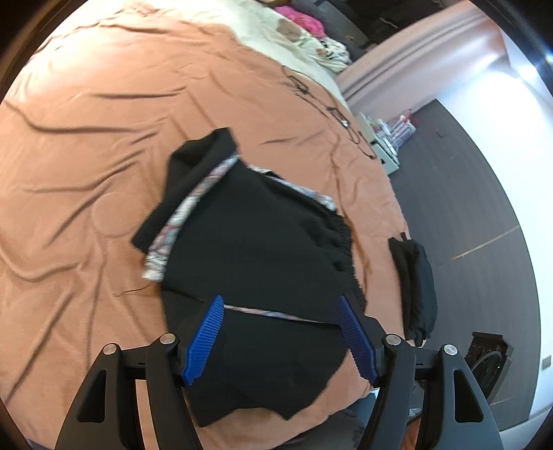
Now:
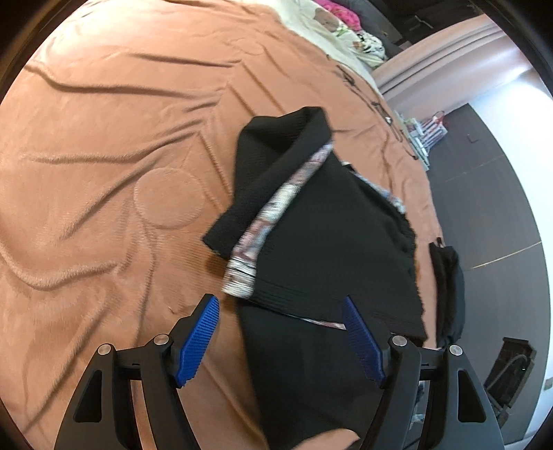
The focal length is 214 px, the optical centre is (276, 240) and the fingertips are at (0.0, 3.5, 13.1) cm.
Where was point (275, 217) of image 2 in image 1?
[180, 222]
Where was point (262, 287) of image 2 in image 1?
[175, 275]
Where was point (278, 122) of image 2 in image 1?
[197, 145]
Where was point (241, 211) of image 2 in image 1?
[156, 220]
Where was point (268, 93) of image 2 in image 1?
[205, 116]
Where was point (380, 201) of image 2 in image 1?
[304, 201]
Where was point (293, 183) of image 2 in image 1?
[193, 195]
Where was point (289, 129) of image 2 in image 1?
[202, 151]
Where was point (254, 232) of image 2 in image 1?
[164, 234]
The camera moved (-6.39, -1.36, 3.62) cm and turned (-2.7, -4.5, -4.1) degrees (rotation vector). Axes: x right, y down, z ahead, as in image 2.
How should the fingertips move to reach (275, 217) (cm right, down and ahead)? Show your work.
Match in image 1: (180, 222)
Lens distortion: too large to triangulate
Depth ~ 13.5 cm
Right of the camera = (x - centre x) * depth / focal length = (275 - 276) * 13.5 / 214 = -0.1 cm
Down from the camera = (y - centre y) * depth / focal length = (217 - 240) * 13.5 / 214 = -1.5 cm
Offset = (right, down, depth) - fingertips = (-0.1, -1.5, 13.5) - (0.0, 3.5, 13.1) = (-0.1, -5.0, 0.4) cm
Is that point where the fingertips would close? no
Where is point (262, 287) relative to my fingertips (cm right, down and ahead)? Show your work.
Match in image 1: (175, 275)
Lens distortion: too large to triangulate
Depth ~ 13.2 cm
Right of the camera = (x - centre x) * depth / focal length = (262 - 276) * 13.2 / 214 = -0.9 cm
Down from the camera = (y - centre y) * depth / focal length = (287 - 240) * 13.2 / 214 = 2.9 cm
Offset = (right, down, depth) - fingertips = (-0.9, 2.9, 13.2) - (0.0, 3.5, 13.1) = (-0.9, -0.6, 0.1) cm
Is that point where the fingertips would close? yes
